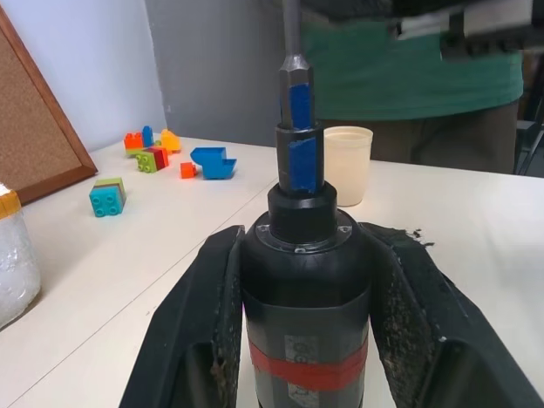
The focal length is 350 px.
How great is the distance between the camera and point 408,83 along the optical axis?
539 millimetres

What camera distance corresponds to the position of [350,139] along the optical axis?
16.28 inches

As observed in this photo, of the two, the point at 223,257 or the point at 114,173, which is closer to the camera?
the point at 223,257

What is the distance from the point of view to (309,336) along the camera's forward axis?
3.10 inches

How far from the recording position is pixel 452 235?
13.76 inches

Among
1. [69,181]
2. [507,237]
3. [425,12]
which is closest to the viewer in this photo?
[425,12]

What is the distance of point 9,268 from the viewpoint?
256 millimetres

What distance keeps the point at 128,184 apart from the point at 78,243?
16.6 cm

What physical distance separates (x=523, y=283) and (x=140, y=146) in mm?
591

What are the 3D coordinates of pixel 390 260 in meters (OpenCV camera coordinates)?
(0.025, 0.012, 0.074)

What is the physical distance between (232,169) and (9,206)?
0.30m

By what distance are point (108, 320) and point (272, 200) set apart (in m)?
0.25

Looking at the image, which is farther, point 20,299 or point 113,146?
point 113,146

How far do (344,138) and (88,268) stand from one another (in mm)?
312

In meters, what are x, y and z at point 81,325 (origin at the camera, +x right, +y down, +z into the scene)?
(-0.149, 0.095, 0.267)

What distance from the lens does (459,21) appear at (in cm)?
11.0

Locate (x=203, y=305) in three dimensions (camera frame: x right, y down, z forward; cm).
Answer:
(-1.3, 1.9, 6.4)

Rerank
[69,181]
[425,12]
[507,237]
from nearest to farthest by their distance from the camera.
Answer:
[425,12] < [507,237] < [69,181]

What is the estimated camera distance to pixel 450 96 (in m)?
0.53

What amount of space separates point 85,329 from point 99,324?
0.01 meters

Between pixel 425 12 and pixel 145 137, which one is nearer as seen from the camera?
pixel 425 12

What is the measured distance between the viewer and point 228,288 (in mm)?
69

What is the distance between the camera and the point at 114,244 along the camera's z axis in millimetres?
370
